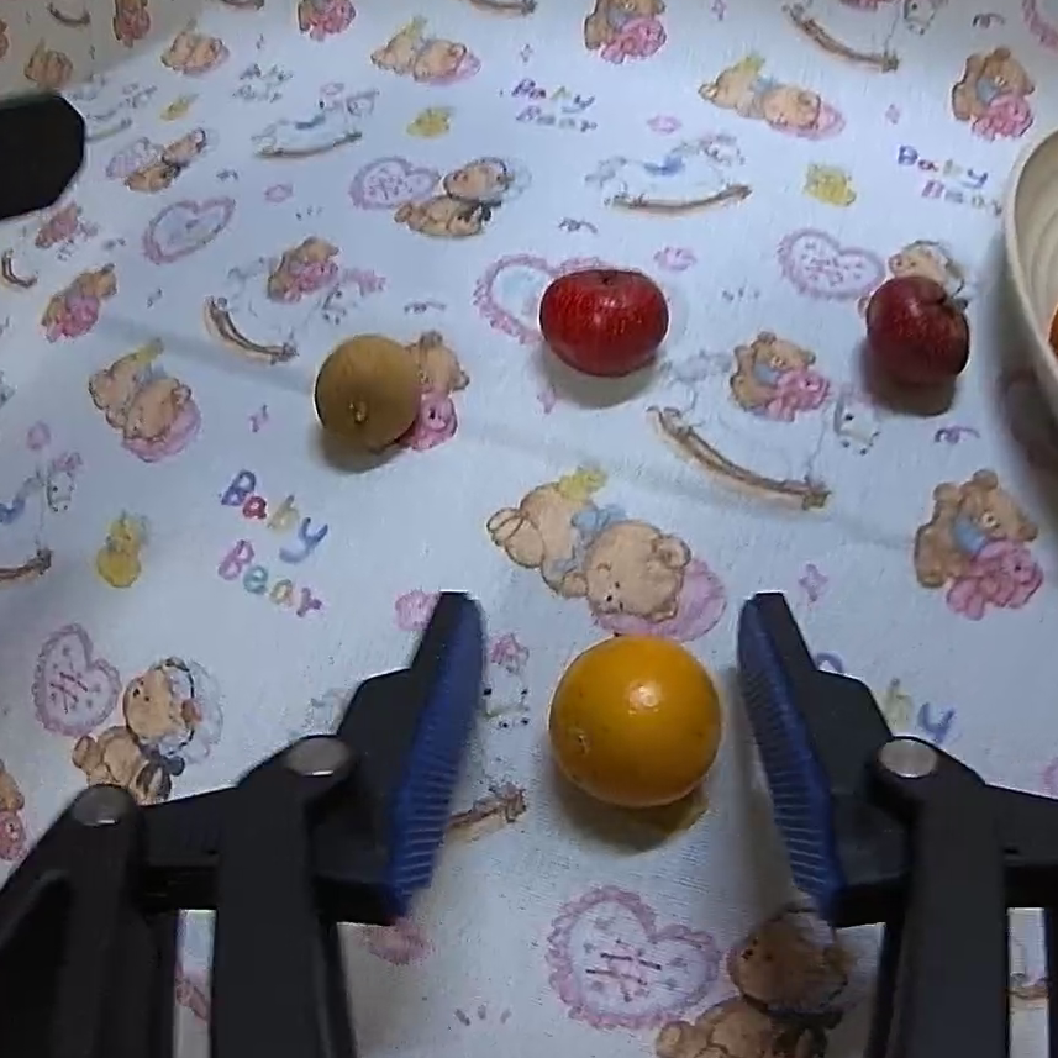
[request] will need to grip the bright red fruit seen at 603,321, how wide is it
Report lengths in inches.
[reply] In reality, the bright red fruit seen at 603,321 is 1.1 inches wide.
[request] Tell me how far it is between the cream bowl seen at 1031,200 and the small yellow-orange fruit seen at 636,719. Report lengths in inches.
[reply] Straight-line distance, the cream bowl seen at 1031,200 to the small yellow-orange fruit seen at 636,719: 6.6 inches.
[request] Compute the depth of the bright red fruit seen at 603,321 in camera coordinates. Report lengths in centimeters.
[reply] In camera coordinates, the bright red fruit seen at 603,321 has a depth of 15.8 centimeters.
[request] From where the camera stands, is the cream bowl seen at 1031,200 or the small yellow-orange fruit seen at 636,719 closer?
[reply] Between the cream bowl seen at 1031,200 and the small yellow-orange fruit seen at 636,719, the one that comes first in depth is the small yellow-orange fruit.
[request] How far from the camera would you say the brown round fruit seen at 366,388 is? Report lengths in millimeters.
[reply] From the lens, the brown round fruit seen at 366,388 is about 152 millimeters away.
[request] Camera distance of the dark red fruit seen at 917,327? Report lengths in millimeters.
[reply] From where the picture was taken, the dark red fruit seen at 917,327 is about 153 millimeters away.
